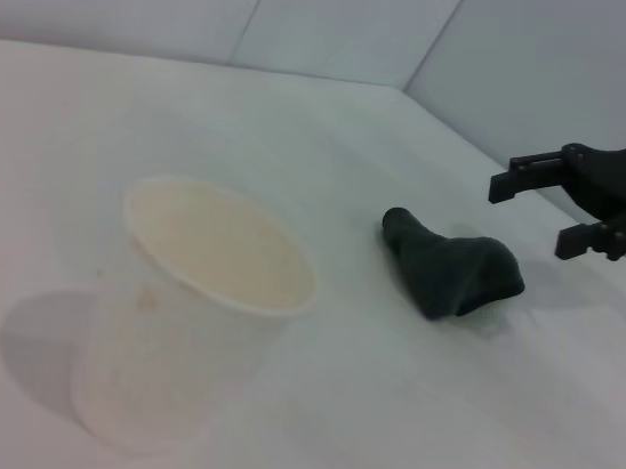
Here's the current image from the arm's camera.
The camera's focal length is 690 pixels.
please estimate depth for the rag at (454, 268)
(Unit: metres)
0.463 m.

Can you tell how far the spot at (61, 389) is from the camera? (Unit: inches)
10.1 in.

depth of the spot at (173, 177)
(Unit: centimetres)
43.0 cm.

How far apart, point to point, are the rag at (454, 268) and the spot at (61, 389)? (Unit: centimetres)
28.0 cm.

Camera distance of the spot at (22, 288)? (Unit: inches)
11.4 in.

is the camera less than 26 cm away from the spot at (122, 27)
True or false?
False.

